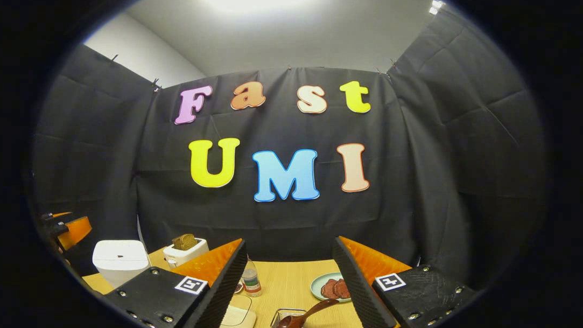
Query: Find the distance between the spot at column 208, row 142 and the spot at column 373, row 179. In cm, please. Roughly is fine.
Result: About 100 cm
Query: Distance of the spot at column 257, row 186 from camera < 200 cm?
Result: Yes
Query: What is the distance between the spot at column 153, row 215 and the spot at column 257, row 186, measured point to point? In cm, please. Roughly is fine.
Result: About 86 cm
